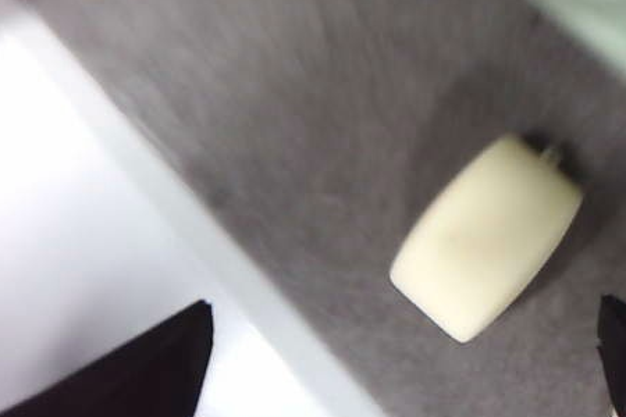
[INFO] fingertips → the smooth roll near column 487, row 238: 2 in
